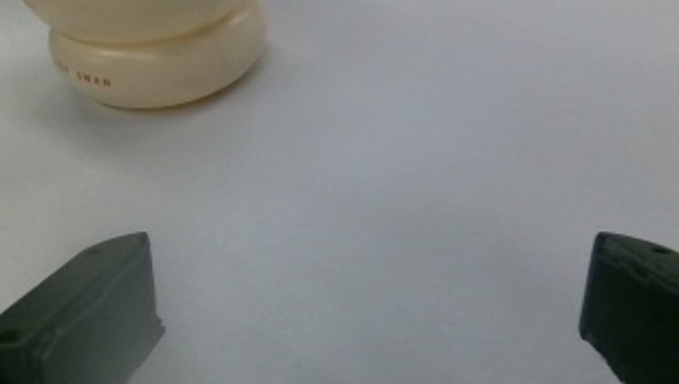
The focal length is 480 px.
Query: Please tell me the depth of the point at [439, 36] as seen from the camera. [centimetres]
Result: Its depth is about 26.4 cm.
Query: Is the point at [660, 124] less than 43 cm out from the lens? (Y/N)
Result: Y
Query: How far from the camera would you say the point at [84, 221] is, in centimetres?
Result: The camera is 17.3 cm from the point at [84, 221].
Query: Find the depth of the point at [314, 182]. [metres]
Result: I'd say 0.186 m.
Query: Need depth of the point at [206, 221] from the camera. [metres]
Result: It's roughly 0.172 m from the lens.
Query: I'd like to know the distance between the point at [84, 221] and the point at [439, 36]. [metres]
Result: The distance is about 0.197 m.
